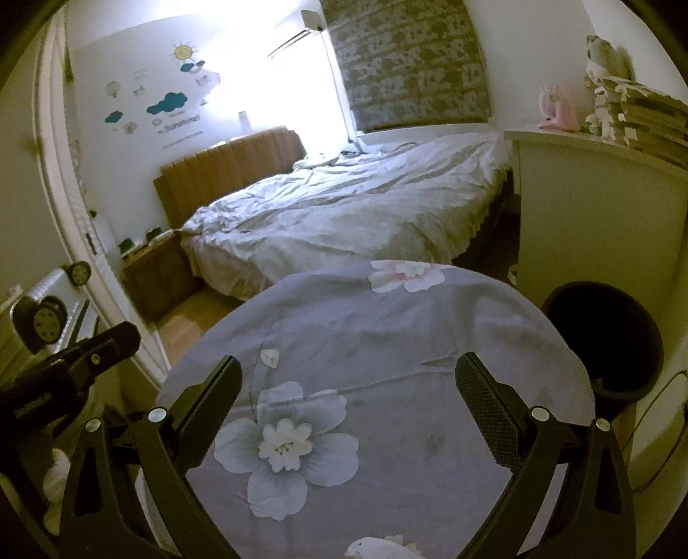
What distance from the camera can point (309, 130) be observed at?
8.305ft

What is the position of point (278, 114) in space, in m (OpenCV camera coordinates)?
(-0.740, -1.920, 2.420)

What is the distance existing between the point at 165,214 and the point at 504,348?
2.523 metres

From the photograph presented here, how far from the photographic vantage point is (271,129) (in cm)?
235.4

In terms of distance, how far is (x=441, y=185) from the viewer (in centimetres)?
106.0

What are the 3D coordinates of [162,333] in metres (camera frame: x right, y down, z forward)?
(-1.291, 0.317, 1.531)

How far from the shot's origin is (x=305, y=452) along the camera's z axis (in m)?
0.230

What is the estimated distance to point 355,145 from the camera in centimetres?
224.4

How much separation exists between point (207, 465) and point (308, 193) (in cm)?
180.2

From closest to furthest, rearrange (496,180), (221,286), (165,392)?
(165,392), (496,180), (221,286)

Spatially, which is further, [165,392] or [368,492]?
[165,392]

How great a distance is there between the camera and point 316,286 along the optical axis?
0.471 meters

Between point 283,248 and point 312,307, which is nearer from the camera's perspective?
point 312,307

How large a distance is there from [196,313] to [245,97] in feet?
7.237

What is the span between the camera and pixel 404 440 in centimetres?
22.0

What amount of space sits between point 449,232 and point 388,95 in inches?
63.80

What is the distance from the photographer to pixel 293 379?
317 millimetres

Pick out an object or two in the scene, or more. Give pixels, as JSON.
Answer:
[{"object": "white crumpled scrap", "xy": [370, 548]}]
